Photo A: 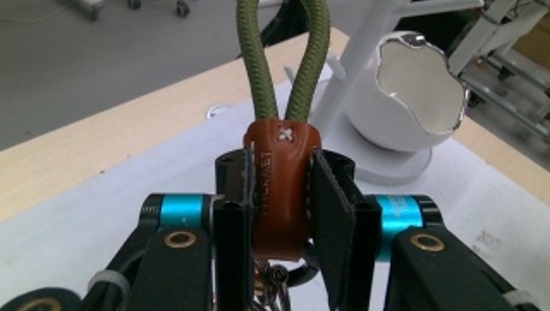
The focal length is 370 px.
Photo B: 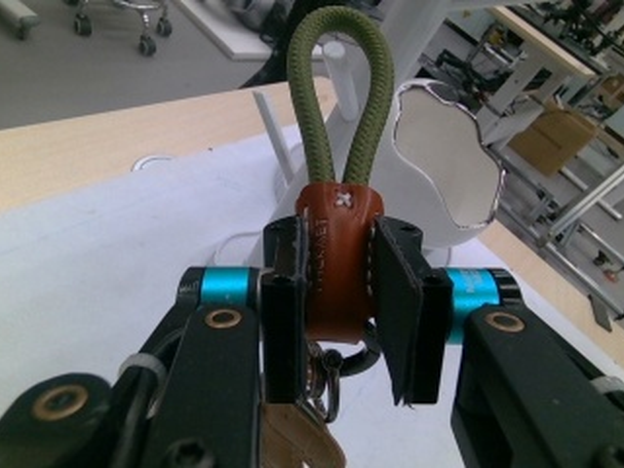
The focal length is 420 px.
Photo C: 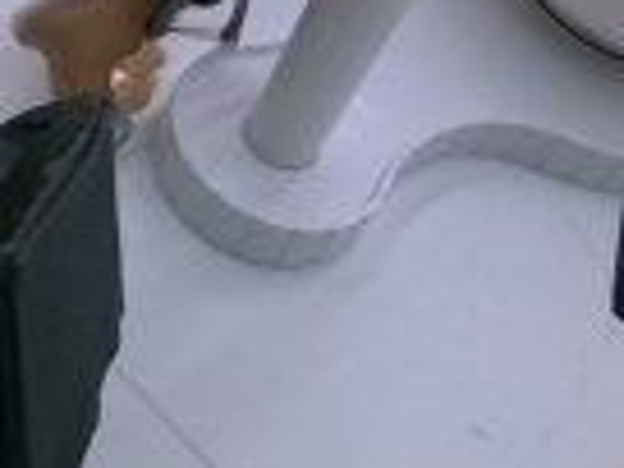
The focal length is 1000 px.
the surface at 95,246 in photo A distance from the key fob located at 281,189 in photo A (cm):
22.8
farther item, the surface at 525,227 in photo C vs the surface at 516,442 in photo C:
surface at 525,227 in photo C
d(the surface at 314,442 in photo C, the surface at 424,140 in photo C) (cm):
8.6
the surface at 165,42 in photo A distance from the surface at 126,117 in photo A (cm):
125.6
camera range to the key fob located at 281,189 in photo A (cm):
9.4
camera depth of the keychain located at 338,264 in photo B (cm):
9.9
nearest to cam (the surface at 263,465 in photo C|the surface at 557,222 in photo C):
surface at 263,465 in photo C
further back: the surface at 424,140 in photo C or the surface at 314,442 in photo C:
surface at 424,140 in photo C
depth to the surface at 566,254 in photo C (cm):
27.8
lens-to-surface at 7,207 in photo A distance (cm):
27.8
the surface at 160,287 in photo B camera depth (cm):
23.3
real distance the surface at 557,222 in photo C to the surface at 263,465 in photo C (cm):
11.7
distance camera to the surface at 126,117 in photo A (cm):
38.7
